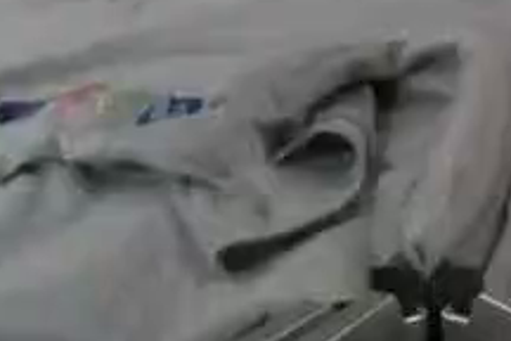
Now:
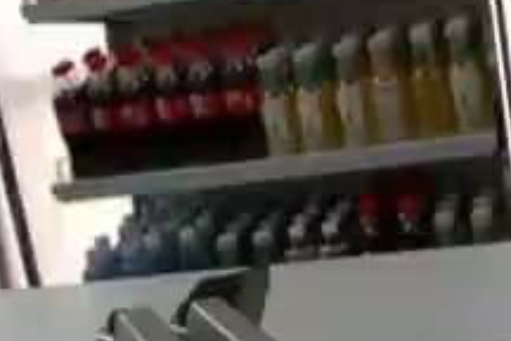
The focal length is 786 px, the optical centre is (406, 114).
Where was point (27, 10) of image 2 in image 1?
out of view
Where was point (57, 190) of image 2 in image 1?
out of view
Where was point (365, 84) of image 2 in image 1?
out of view
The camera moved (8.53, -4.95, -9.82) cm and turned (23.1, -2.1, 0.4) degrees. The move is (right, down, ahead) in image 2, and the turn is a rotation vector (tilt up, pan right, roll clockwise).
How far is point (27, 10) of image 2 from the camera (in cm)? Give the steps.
In image 1: out of view, so can't triangulate
Estimated depth ≈ 154.9 cm
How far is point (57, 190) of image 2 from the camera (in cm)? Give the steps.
In image 1: out of view, so can't triangulate
Estimated depth ≈ 157.0 cm
